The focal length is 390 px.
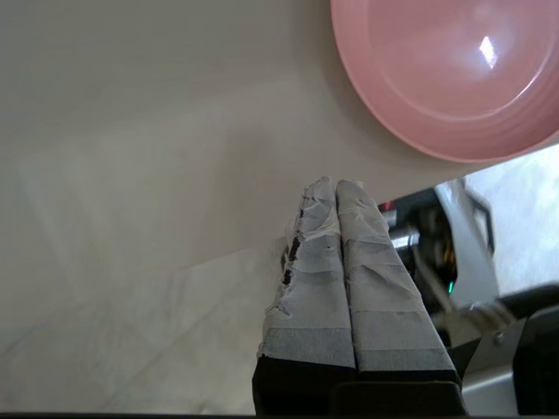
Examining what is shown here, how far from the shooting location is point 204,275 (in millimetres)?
1234

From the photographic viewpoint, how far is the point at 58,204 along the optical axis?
0.251 m

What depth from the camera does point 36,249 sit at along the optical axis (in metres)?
0.255

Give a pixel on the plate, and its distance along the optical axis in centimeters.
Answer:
[485, 51], 25.5 centimeters

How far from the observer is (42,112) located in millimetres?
241

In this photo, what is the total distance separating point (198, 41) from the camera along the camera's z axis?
0.242 m

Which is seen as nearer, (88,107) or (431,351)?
(431,351)

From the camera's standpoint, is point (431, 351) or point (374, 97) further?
point (374, 97)

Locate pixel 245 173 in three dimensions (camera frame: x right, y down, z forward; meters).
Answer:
(-0.022, -0.023, 0.258)

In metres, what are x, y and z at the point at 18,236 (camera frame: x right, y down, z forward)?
(-0.165, 0.017, 0.252)

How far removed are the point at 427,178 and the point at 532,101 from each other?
89 millimetres

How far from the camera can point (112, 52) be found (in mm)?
239

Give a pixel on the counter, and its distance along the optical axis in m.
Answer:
(101, 116), 0.245 m

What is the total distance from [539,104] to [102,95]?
0.289 m

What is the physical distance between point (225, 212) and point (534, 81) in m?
0.233

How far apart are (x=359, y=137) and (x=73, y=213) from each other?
0.192m

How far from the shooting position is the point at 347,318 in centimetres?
8.2

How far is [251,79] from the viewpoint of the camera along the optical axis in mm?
248
